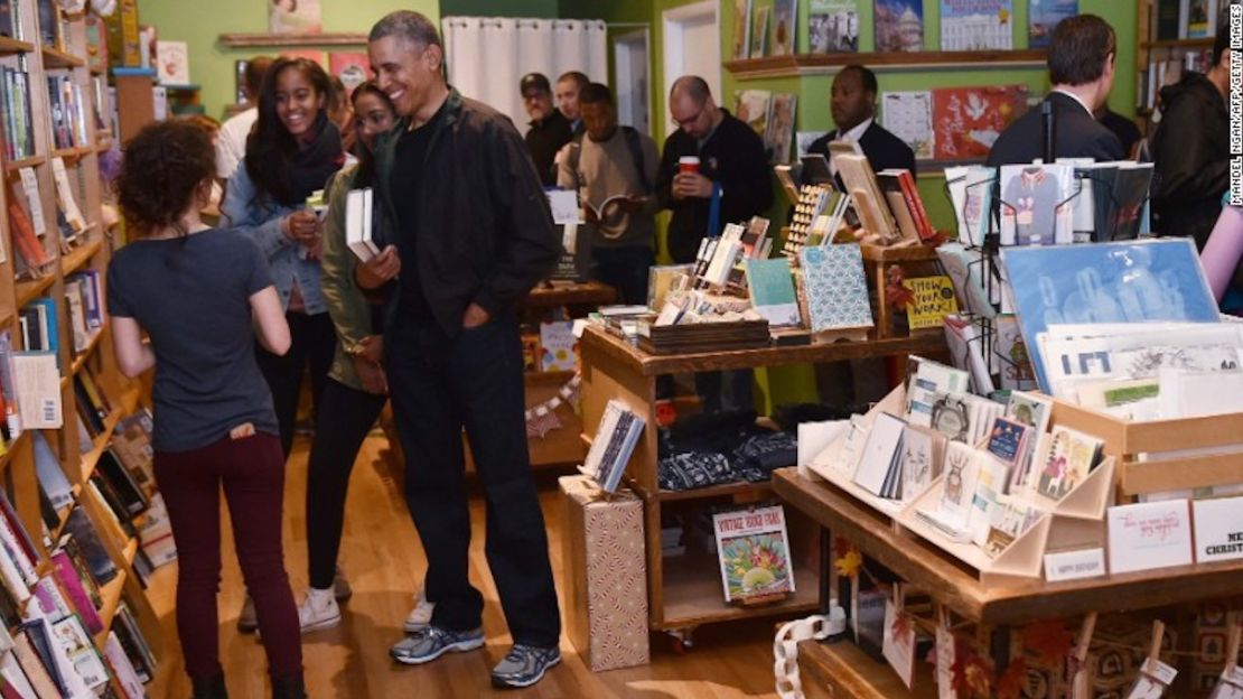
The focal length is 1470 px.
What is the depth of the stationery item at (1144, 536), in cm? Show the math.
Edges: (1107, 536), (1191, 536)
Real size ≈ 13.5 cm
Size in pixels = 1191 - 1107 = 84 px
Depth = focal length * real size / size in pixels = 1470 * 13.5 / 84 = 236.2 cm
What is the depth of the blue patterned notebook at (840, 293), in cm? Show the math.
Edges: (829, 244), (841, 330)
Real size ≈ 22.6 cm
Size in pixels = sqrt((841 - 829)^2 + (330 - 244)^2) = 87 px
Depth = focal length * real size / size in pixels = 1470 * 22.6 / 87 = 381.9 cm
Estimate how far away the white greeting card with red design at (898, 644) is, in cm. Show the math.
Edges: (895, 586), (910, 689)
Real size ≈ 19.7 cm
Size in pixels = sqrt((910 - 895)^2 + (689 - 586)^2) = 104 px
Depth = focal length * real size / size in pixels = 1470 * 19.7 / 104 = 278.5 cm
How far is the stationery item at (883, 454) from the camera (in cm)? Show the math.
Edges: (892, 415), (871, 494)
Real size ≈ 15.2 cm
Size in pixels = sqrt((892 - 871)^2 + (494 - 415)^2) = 82 px
Depth = focal length * real size / size in pixels = 1470 * 15.2 / 82 = 272.5 cm
